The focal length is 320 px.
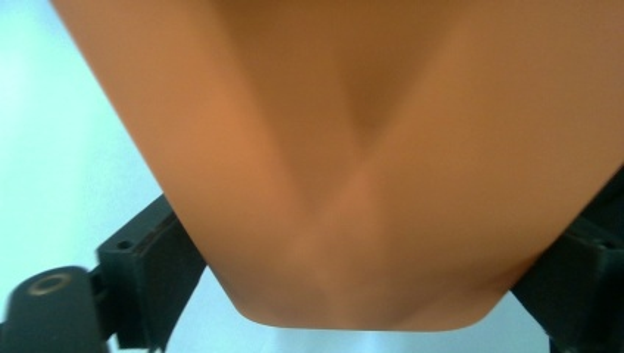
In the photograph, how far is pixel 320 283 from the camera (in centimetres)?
7.7

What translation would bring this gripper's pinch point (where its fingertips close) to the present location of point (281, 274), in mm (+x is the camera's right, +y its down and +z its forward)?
(-17, 16, -38)

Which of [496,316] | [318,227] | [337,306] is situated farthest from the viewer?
[496,316]

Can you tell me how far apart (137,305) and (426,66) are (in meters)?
0.067

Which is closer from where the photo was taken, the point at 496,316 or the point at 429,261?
the point at 429,261

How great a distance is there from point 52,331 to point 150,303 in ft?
0.057

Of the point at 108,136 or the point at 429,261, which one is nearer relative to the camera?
the point at 429,261

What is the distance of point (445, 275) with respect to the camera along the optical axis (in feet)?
0.232

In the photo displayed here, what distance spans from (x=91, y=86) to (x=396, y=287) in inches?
7.95

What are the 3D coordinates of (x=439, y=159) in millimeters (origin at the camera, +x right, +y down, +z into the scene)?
(19, -3, 47)

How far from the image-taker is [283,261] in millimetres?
71

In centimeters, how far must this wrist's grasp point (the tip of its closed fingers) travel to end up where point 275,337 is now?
8.4

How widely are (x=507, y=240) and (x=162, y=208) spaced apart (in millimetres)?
74

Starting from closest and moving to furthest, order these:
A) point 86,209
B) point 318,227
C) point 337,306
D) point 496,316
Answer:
1. point 318,227
2. point 337,306
3. point 496,316
4. point 86,209

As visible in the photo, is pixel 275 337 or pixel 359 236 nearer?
pixel 359 236

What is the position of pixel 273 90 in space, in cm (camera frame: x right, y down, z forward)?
(-0.5, -1.1, 3.9)

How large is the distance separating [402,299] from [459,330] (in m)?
0.088

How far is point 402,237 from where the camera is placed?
0.203 ft

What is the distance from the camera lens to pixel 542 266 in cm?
6.7

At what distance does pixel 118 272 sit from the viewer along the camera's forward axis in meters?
0.062

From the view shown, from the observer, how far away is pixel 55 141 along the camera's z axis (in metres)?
0.183

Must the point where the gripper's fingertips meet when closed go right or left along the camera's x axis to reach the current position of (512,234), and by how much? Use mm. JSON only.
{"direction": "right", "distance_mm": 28}

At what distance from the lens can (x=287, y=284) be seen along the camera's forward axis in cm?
7.9

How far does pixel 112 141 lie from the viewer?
7.04 inches

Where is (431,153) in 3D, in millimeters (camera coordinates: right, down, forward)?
(17, -3, 46)

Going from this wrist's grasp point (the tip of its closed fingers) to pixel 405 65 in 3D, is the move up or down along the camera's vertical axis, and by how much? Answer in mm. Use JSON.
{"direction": "up", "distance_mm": 20}

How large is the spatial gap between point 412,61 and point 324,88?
0.011 m
